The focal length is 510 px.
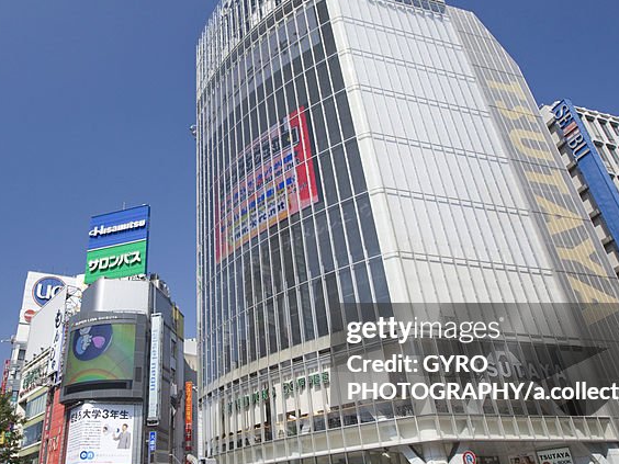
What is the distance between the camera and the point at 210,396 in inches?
1523

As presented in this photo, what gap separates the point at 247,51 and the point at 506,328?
31891mm

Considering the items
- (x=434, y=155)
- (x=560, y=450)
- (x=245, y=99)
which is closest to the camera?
(x=560, y=450)

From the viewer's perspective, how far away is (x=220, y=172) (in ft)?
146

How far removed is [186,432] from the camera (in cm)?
5602

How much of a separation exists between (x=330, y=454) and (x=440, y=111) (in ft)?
82.0

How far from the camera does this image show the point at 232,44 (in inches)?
1924

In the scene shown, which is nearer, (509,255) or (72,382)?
(509,255)

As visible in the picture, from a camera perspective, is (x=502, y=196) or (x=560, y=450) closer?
(x=560, y=450)

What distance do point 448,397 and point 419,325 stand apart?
3843mm

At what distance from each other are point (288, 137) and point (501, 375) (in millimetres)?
21223

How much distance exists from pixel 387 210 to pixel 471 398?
1126 centimetres

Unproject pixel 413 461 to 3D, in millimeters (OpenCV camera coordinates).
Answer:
(4772, 11099, 25827)

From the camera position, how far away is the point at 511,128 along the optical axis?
4331cm

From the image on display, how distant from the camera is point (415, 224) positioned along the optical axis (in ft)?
106

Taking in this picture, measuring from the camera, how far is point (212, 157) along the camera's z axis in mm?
46477

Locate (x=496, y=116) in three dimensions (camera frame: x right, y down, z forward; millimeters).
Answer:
(13996, -8913, 42664)

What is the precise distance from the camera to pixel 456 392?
27.6 meters

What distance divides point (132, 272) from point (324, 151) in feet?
122

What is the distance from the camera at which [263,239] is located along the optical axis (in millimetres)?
37653

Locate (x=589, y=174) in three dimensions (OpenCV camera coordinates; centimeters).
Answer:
(2196, -458, 4571)

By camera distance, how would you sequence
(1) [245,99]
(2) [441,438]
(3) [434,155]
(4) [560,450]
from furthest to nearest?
1. (1) [245,99]
2. (3) [434,155]
3. (4) [560,450]
4. (2) [441,438]

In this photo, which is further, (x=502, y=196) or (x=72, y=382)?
(x=72, y=382)
